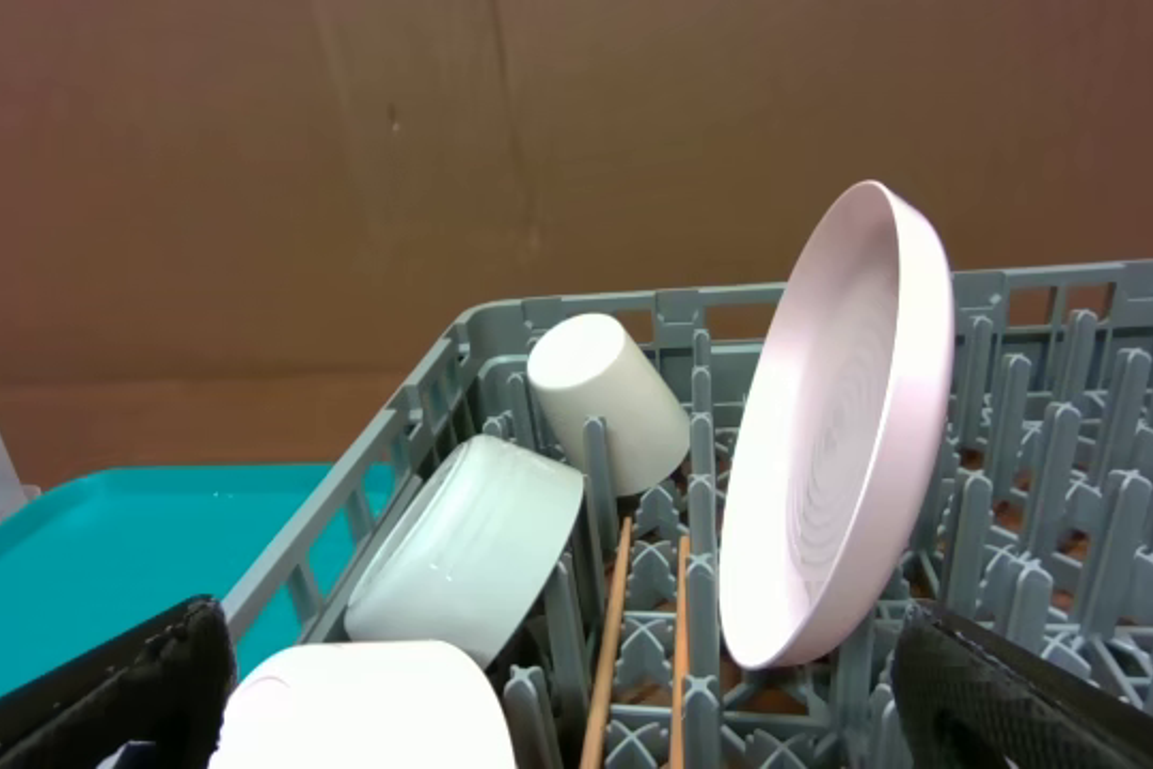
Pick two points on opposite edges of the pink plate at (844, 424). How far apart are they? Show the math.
Actual size: about 14.8 cm
Edges: (783, 663), (899, 199)
Apparent size = sqrt((899 - 783)^2 + (663 - 199)^2) = 478 px
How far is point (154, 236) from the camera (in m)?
0.68
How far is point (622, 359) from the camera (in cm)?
35.8
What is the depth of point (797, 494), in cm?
30.4
